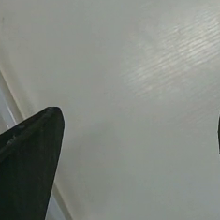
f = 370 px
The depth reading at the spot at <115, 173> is 0.410 m.
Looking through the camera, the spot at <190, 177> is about 0.412 m away.
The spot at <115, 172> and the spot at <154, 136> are 0.058 m apart.
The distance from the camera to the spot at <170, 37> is 0.404 m.
